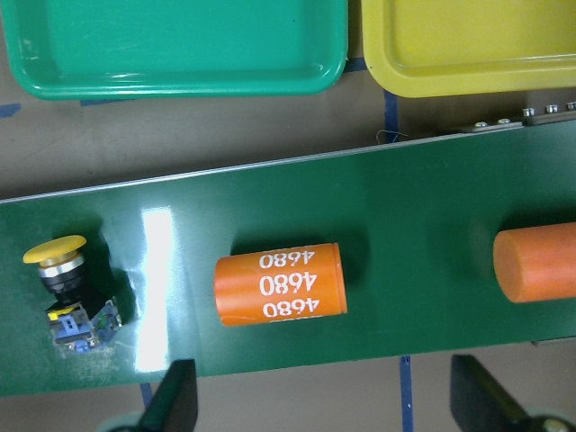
<question>A case fits the cylinder seen at (294, 283) snugly. Would there be room to spare if the yellow-capped button seen at (52, 252) were put in it instead?</question>
<answer>yes</answer>
<question>If the yellow-capped button seen at (52, 252) were nudged slightly to the left in the image, would the gap between it and the cylinder seen at (294, 283) in the photo shrink?</question>
<answer>no</answer>
<question>A puck slides from the yellow-capped button seen at (52, 252) horizontally toward the left border of the image. Will it go over the image's central vertical line?</question>
<answer>no</answer>
<question>If your backpack had only a little room left, which would be harder to squeeze in: the cylinder seen at (294, 283) or the yellow-capped button seen at (52, 252)?</question>
<answer>the cylinder</answer>
